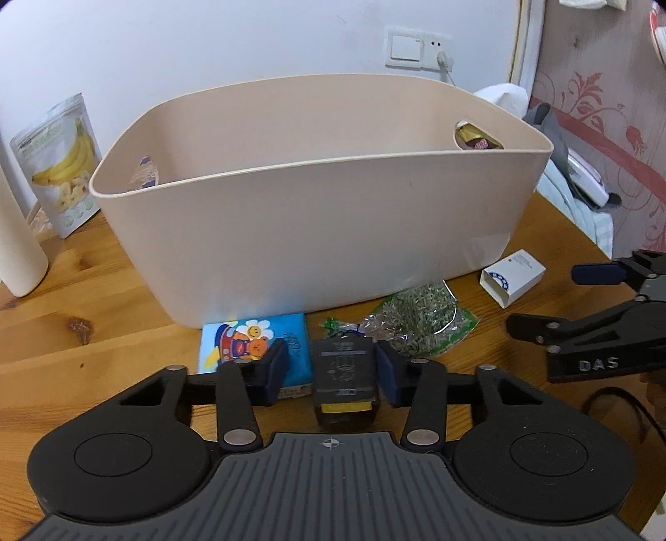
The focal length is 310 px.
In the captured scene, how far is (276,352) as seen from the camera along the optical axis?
0.126m

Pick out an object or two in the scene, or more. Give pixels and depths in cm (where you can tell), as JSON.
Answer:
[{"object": "banana-print pouch", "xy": [63, 167]}, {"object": "dark box", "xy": [344, 377], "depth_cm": 12.7}, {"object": "white cylinder", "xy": [17, 246]}]

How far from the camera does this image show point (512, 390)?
0.078 m

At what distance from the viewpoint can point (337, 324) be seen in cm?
19.1

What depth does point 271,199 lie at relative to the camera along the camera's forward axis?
124 millimetres

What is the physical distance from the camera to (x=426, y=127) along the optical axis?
12.17 inches

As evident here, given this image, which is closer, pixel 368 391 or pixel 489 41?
pixel 368 391

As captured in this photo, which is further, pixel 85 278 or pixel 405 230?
pixel 85 278

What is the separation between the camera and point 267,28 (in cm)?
39.7

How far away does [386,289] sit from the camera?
20.3 centimetres

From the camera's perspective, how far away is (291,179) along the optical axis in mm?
118

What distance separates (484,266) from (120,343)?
11.37 inches

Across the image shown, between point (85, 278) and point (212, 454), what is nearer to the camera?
point (212, 454)

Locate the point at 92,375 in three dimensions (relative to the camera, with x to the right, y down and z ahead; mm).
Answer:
(-175, 75, 167)

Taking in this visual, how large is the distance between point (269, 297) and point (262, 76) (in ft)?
1.535

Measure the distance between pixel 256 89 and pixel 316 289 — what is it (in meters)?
0.210

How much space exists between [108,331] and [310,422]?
171 millimetres

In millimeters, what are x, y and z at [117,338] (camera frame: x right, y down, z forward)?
(-163, 49, 191)
